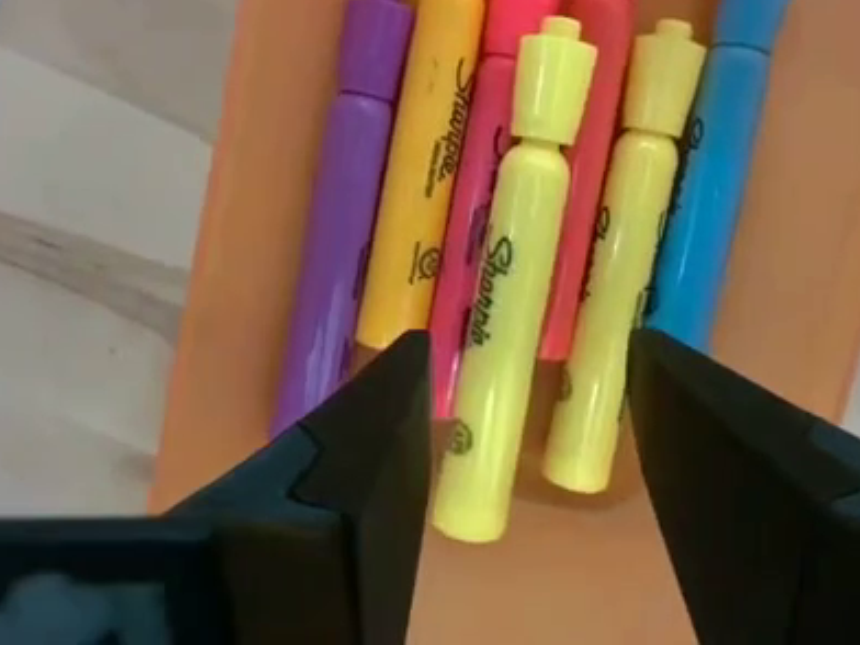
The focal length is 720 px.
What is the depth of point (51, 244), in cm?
19.9
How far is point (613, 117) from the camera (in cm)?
18.2
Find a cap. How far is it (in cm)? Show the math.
Pixel: (556, 53)
Edges: (543, 139), (563, 17)
Size in pixels = sqrt((563 - 543)^2 + (139 - 17)^2) = 124 px
True size ≈ 2.9 cm
Depth = focal length * true size / size in pixels = 720 * 2.9 / 124 = 16.8 cm
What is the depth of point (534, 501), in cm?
20.8
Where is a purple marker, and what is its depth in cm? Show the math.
Pixel: (376, 34)
Edges: (312, 206), (373, 217)
Size in pixels = sqrt((373 - 312)^2 + (217 - 206)^2) = 62 px
True size ≈ 1.6 cm
Depth = focal length * true size / size in pixels = 720 * 1.6 / 62 = 18.6 cm
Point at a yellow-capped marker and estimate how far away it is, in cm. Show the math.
Pixel: (668, 55)
Edges: (570, 487), (676, 21)
Size in pixels = sqrt((676 - 570)^2 + (487 - 21)^2) = 478 px
True size ≈ 12.3 cm
Depth = focal length * true size / size in pixels = 720 * 12.3 / 478 = 18.5 cm
